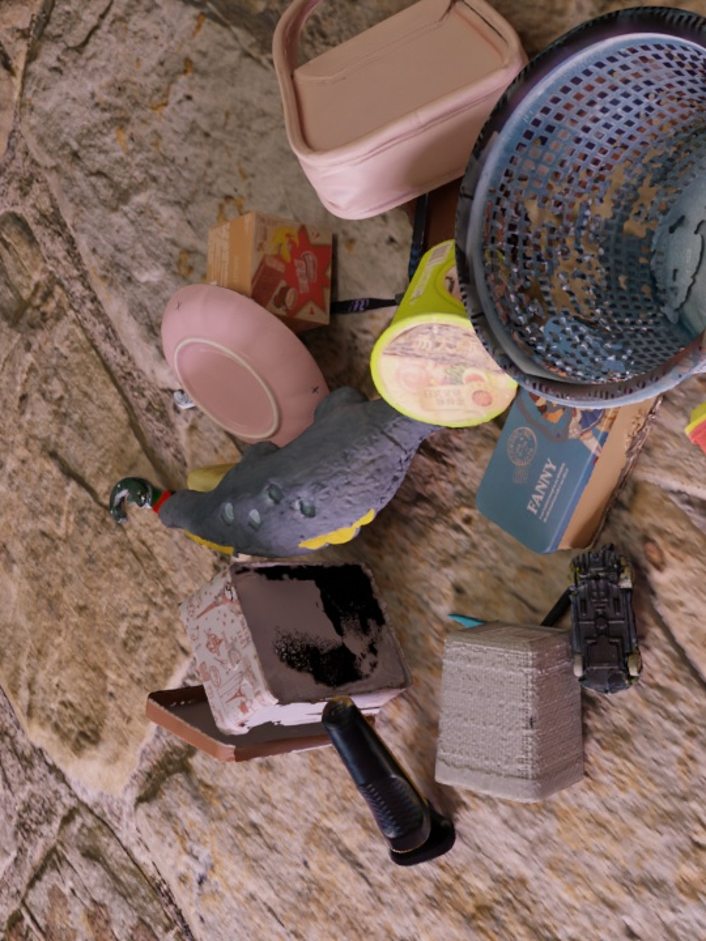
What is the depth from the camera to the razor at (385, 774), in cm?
99.6
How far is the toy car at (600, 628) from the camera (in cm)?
88.2
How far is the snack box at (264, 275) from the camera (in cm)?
113.6
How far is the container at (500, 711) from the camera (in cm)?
90.5
